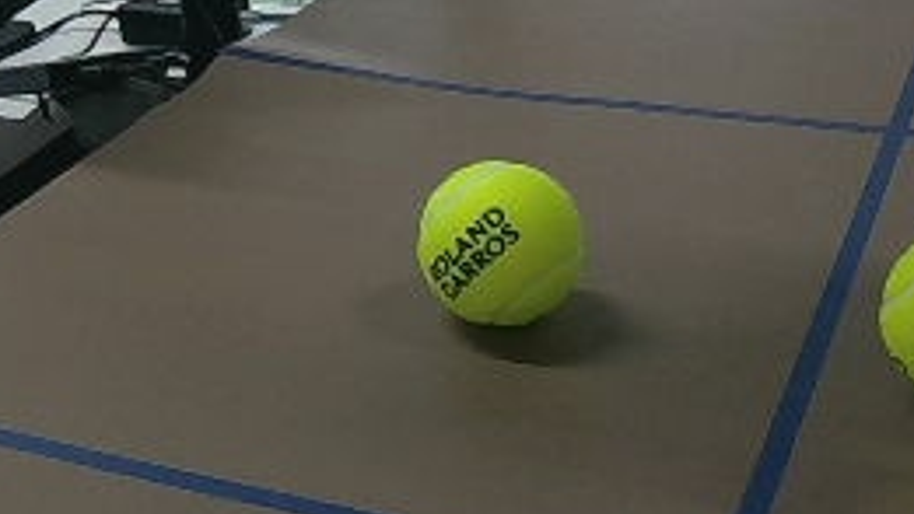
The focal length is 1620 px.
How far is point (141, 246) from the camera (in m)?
0.77
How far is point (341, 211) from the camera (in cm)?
79.7
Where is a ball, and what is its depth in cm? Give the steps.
Pixel: (499, 236)
Endpoints: (418, 243), (583, 243)
Span in the image = 583 − 418 = 165 px
Physical span ≈ 6.7 cm
Distance from the camera = focal length × physical span / span in the image = 1620 × 6.7 / 165 = 65.8 cm
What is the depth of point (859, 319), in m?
0.67
